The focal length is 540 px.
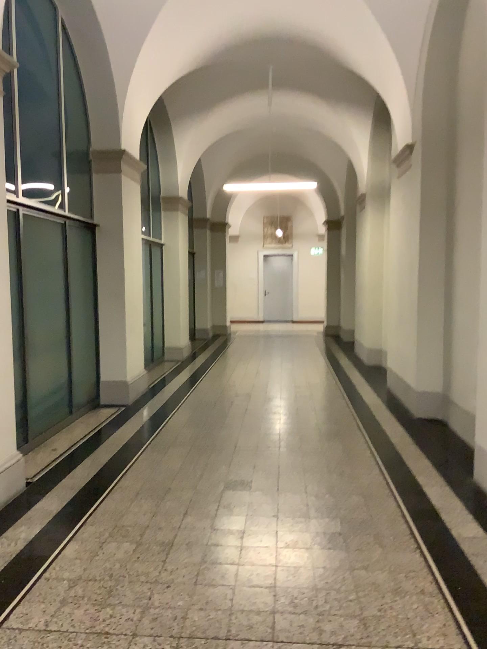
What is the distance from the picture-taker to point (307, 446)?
481cm

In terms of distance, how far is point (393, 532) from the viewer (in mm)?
3188

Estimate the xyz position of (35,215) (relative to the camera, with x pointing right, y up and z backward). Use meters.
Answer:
(-1.88, 0.93, -4.90)

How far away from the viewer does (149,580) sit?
272 centimetres

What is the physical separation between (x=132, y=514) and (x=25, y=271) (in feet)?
7.80

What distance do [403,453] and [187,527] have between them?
6.75 feet

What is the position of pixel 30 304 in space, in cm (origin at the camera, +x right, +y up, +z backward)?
(-187, 12, -476)

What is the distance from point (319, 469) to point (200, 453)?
41.4 inches

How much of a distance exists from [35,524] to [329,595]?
1844 mm

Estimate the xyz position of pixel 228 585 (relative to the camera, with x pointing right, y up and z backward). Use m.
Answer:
(-0.07, -1.33, -2.68)

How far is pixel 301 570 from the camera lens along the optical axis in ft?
9.19

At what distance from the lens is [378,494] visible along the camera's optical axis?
373cm

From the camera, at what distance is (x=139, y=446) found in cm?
487

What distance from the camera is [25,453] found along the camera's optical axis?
13.7 ft

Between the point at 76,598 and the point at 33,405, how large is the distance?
2.50 metres

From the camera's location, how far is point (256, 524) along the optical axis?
331 centimetres

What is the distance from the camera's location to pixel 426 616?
7.97 ft
